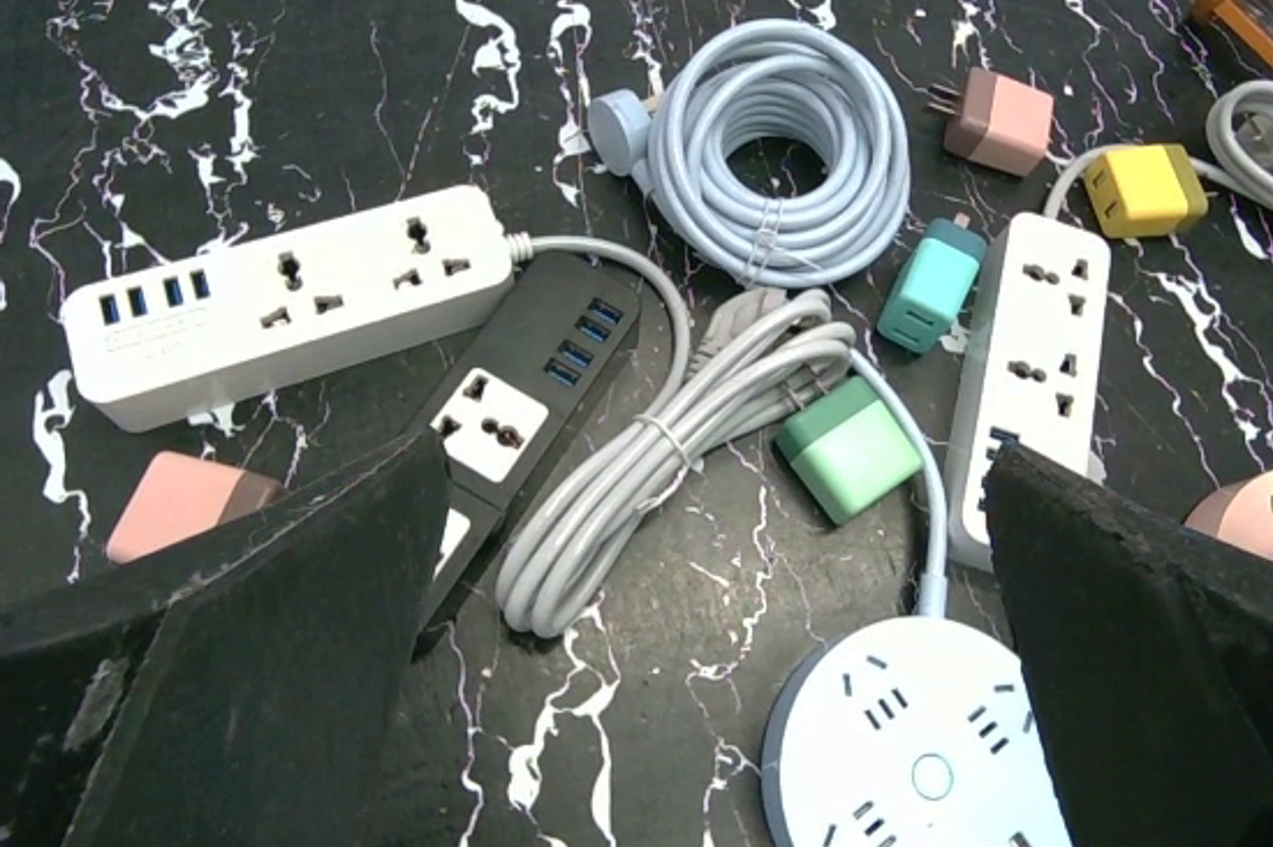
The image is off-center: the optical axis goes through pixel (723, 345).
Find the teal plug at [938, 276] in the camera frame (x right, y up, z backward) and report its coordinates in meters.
0.090, 0.029, -0.379
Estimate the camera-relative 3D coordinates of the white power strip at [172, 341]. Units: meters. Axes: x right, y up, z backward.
-0.200, 0.002, -0.326
